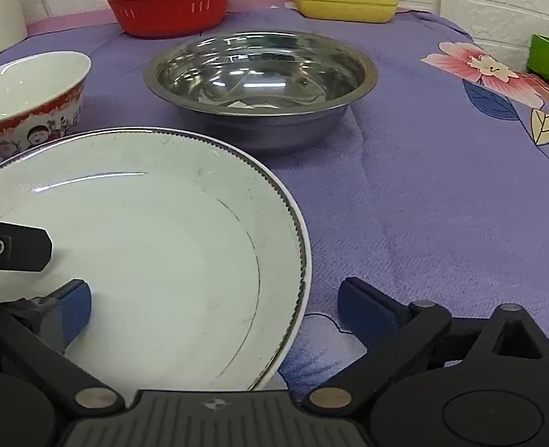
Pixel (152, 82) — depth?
212 mm
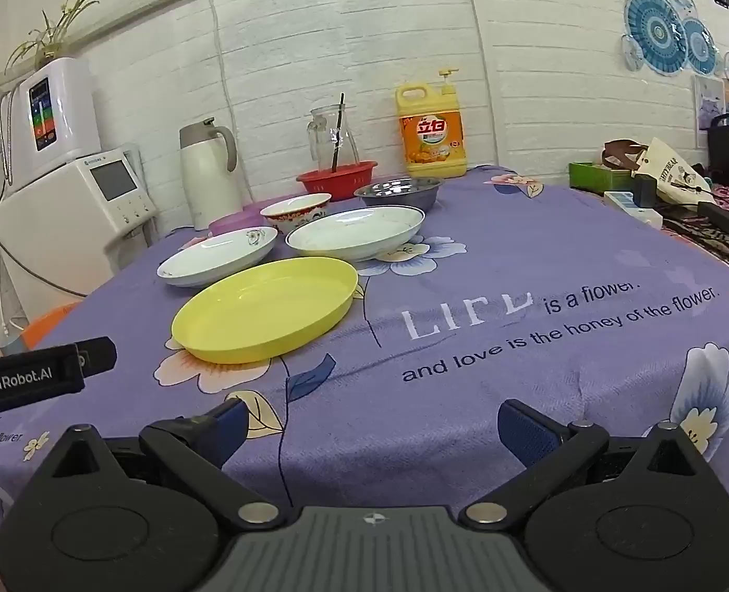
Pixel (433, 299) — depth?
325 mm
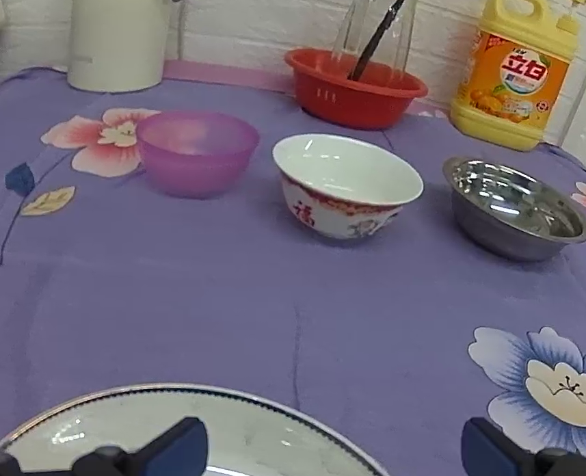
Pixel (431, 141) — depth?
636 mm
